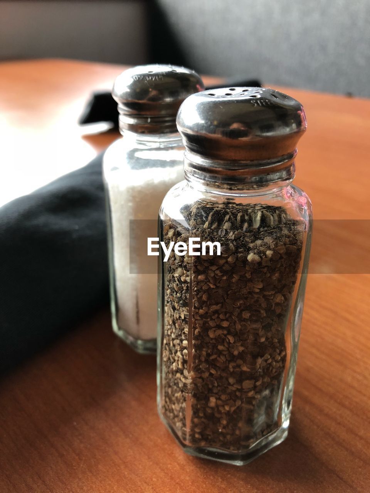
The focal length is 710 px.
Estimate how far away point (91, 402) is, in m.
0.23
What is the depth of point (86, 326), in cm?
26.7
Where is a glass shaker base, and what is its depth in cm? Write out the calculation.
Position in the image: (234, 455)
Edge pixels: (183, 450), (283, 440)
Span in the image = √((283 - 183)² + (450 - 440)²) = 100 px
True span ≈ 3.0 cm
Distance from the camera = focal length · true span / span in the image = 710 · 3.0 / 100 = 21.3 cm
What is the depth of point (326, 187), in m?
0.37
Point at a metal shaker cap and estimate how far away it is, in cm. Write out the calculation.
Position in the image: (241, 126)
Edge pixels: (177, 123), (306, 128)
Span in the image = √((306 - 177)² + (128 - 123)²) = 129 px
True span ≈ 3.3 cm
Distance from the camera = focal length · true span / span in the image = 710 · 3.3 / 129 = 18.2 cm
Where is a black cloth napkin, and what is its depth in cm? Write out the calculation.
Position in the image: (56, 250)
Edge pixels: (0, 371), (116, 105)
Span in the image = √((116 - 0)² + (371 - 105)²) = 290 px
True span ≈ 10.4 cm
Distance from the camera = focal length · true span / span in the image = 710 · 10.4 / 290 = 25.5 cm
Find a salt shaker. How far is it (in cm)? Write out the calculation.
Position in the image: (234, 282)
Edge pixels: (223, 460), (243, 90)
Span in the image = √((243 - 223)² + (460 - 90)²) = 371 px
True span ≈ 10.5 cm
Distance from the camera = focal length · true span / span in the image = 710 · 10.5 / 371 = 20.1 cm
